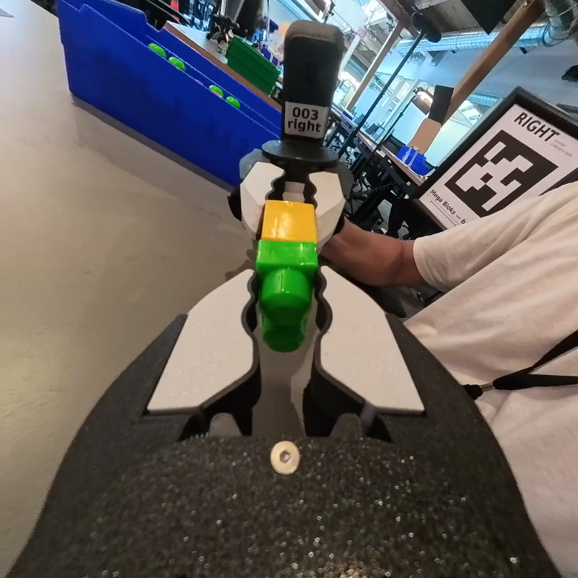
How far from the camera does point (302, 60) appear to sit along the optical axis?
0.188 metres

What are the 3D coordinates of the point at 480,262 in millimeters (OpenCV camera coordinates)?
(308, -42, 389)

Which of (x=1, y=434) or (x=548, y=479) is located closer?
(x=1, y=434)

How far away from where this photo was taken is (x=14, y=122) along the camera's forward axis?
242 millimetres

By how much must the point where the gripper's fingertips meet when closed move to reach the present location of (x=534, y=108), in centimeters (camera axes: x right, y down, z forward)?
(53.3, -38.0, 38.1)

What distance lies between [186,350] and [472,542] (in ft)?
0.251

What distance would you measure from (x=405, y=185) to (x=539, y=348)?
2127 millimetres

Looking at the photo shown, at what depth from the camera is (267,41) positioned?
6.771 feet

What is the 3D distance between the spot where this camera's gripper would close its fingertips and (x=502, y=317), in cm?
34.6

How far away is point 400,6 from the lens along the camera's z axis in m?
4.216

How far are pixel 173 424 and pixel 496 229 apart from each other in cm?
48.5

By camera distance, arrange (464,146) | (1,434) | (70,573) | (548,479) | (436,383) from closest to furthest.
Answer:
(70,573)
(436,383)
(1,434)
(548,479)
(464,146)

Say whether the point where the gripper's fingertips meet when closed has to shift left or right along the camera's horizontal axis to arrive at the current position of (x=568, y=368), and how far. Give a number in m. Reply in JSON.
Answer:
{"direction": "right", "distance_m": 0.310}

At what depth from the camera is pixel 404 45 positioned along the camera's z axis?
491.4cm

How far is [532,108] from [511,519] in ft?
2.669

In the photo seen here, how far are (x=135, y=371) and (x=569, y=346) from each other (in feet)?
1.370

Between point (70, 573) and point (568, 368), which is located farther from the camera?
point (568, 368)

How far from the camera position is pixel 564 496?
0.771 feet

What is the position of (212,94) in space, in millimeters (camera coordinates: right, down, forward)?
(-98, -250, 310)

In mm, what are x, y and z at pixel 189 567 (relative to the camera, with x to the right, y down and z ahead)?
(-15, 42, 37)

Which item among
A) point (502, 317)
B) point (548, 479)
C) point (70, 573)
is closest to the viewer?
point (70, 573)

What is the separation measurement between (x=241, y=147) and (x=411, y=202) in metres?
0.581

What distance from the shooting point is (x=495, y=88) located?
385.4 centimetres

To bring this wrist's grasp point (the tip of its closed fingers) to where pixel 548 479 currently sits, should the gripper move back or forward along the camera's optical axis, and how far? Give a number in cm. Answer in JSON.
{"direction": "forward", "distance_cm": 10.3}

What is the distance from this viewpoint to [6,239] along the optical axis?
0.168 m

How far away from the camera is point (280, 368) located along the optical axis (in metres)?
0.220
